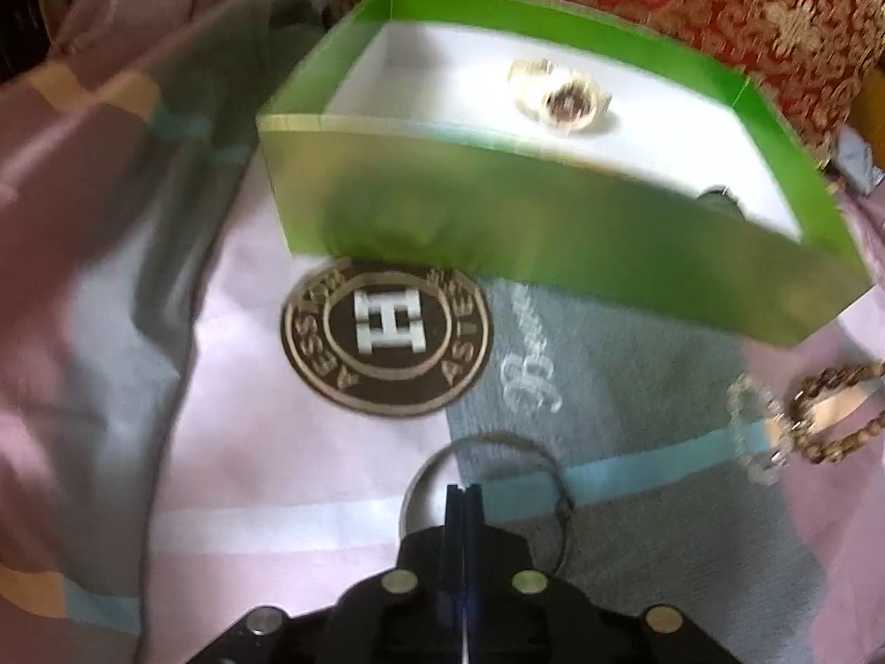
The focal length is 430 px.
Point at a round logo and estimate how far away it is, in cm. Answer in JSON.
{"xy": [383, 338], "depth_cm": 16.0}
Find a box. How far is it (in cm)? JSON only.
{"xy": [399, 147], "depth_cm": 11.9}
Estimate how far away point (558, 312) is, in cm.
17.8
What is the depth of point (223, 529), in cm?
12.1
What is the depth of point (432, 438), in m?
0.146
